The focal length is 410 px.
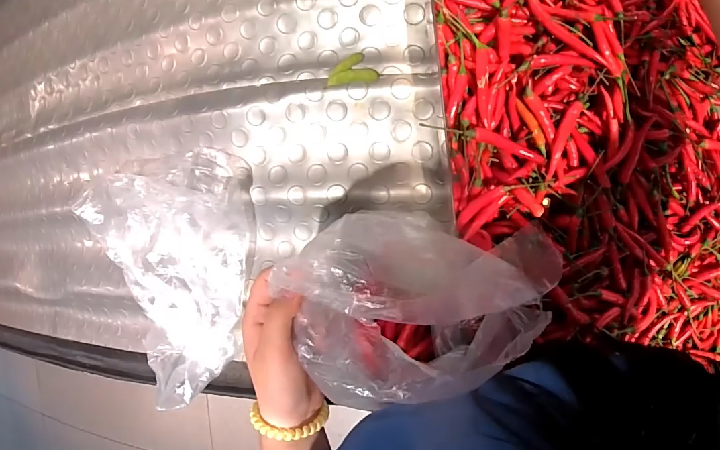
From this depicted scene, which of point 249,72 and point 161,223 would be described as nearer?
point 249,72

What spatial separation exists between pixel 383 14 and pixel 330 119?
12.2cm

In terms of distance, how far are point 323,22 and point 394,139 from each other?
0.147 meters

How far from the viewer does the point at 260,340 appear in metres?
0.278

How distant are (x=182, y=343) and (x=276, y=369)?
0.277 metres

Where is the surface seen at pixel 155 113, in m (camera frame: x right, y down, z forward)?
(-0.255, -0.132, 0.446)

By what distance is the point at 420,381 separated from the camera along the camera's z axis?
24.5 cm

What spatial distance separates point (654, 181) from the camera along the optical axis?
32.1 centimetres

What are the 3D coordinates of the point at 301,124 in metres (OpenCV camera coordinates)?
(-0.065, -0.105, 0.427)

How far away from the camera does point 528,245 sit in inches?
13.46

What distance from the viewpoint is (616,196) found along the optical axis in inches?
13.22

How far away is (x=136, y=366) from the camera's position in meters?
0.501

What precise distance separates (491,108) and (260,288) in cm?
23.8

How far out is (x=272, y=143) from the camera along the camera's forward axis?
1.435 ft

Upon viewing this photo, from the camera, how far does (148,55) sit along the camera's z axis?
424 millimetres

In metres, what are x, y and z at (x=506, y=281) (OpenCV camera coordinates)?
(0.107, 0.042, 0.289)

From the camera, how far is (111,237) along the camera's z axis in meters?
0.452

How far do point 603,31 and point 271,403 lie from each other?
0.409 m

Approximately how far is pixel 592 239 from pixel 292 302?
0.287 m
